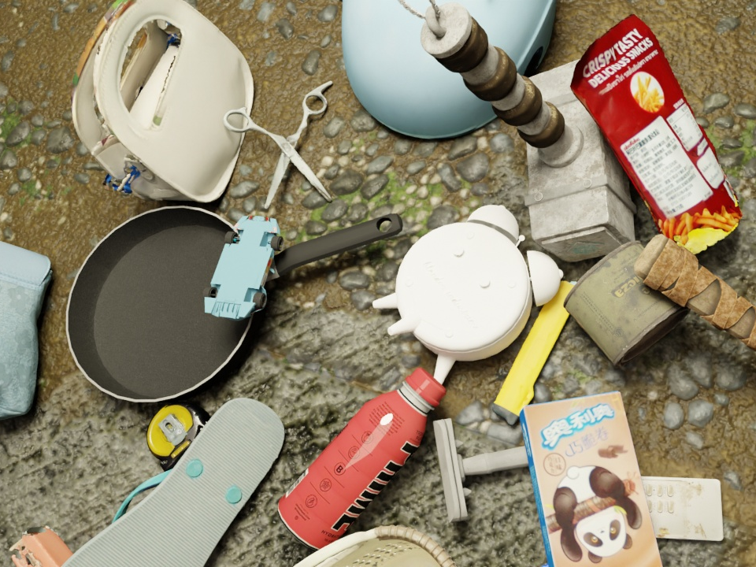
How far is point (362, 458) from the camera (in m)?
0.61
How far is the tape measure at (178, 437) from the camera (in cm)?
69.8
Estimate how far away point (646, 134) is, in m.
0.61
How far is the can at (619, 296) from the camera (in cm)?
64.2
